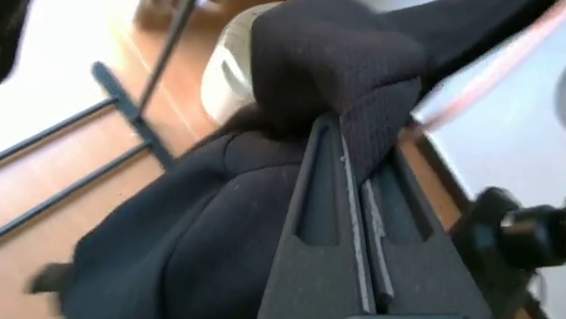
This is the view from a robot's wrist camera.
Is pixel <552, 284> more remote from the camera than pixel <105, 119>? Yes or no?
yes
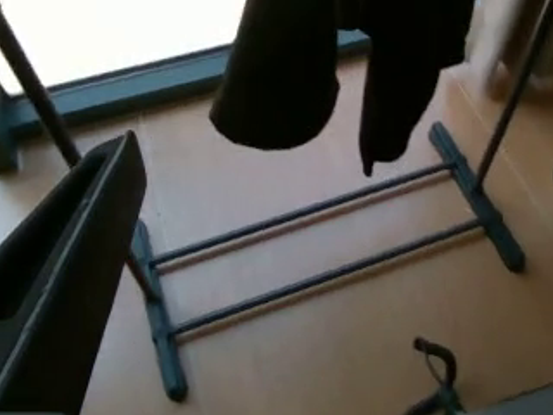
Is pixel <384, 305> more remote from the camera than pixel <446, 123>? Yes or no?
no
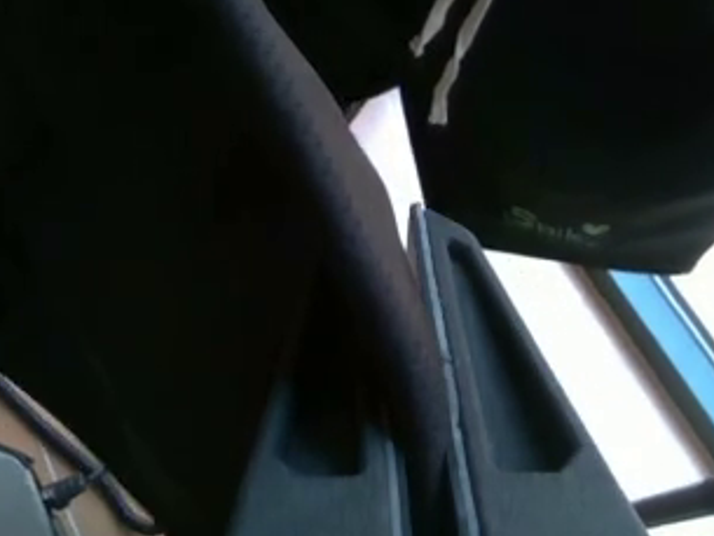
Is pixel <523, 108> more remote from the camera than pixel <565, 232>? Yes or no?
no
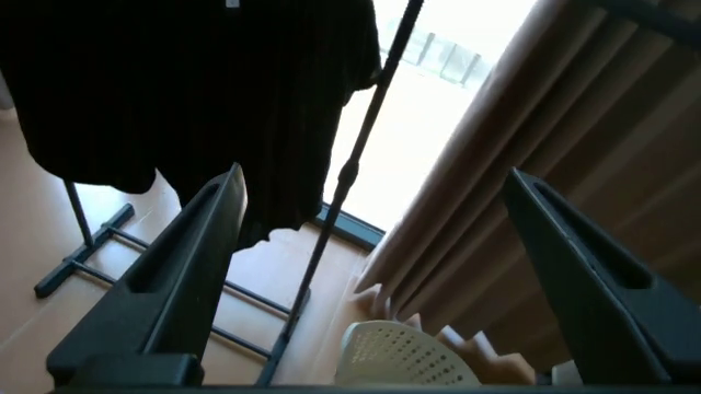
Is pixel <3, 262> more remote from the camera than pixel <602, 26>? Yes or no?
yes
